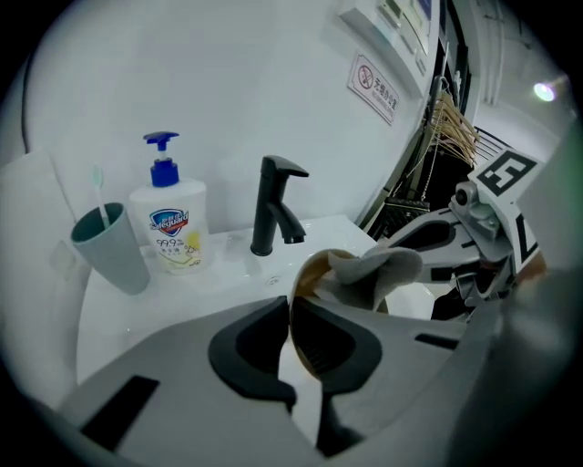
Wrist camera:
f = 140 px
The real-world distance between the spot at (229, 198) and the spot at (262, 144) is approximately 0.127 metres.
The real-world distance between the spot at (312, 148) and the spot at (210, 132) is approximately 0.217 metres.
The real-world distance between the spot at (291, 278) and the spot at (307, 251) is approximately 0.079 metres.
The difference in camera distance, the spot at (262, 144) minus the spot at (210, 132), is 0.055 metres.
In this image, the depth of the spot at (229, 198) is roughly 0.265 metres.
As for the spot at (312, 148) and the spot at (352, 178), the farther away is the spot at (352, 178).
